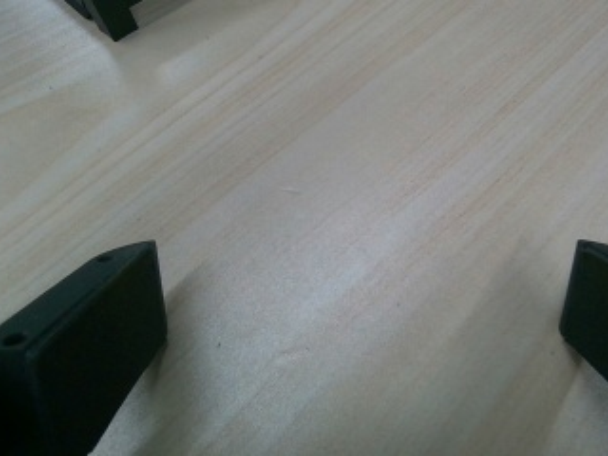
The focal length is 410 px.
Distance from camera to pixel (101, 63) minus distance to pixel (133, 291): what is it (inches)? No need to be exact. Leave out the unit.

5

the depth at pixel (569, 238) (inches)? No need to be exact. Leave out the unit.

5

Distance between pixel (101, 63) and pixel (411, 44) please
I need it in inches. No need to be exact. Leave out the unit.

6

Guess how far pixel (280, 92) is from the lens. I need it in inches. No need to be exact. Leave out the unit.

7

Range to pixel (411, 44) (inches)? No need to be exact. Leave out the unit.

8

How far back from the lens is pixel (396, 122) (inches)? No need to be exact. Leave out the unit.

7

Camera-to-pixel (453, 82) range (inches)? No need to be exact. Leave out the unit.

7

